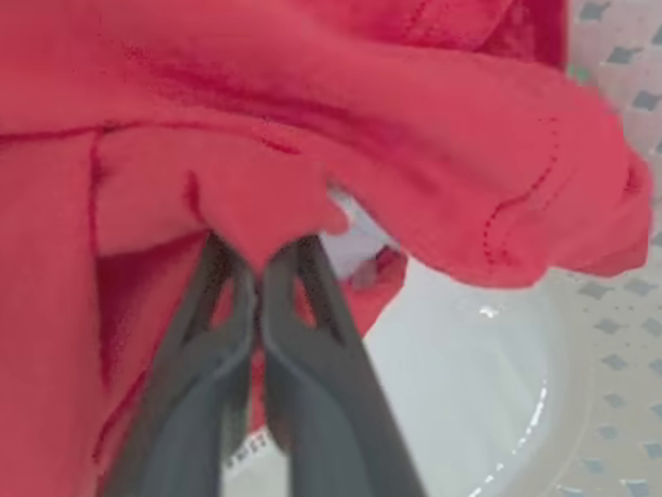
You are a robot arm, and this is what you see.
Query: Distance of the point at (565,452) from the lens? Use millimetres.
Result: 209 millimetres.
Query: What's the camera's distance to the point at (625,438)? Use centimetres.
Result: 19.7 centimetres.
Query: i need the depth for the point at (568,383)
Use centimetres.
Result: 21.7 centimetres.
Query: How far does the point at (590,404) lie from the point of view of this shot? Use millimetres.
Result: 209 millimetres.
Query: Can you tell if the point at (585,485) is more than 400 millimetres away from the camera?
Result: No.
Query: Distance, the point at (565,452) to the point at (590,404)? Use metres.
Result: 0.015 metres.
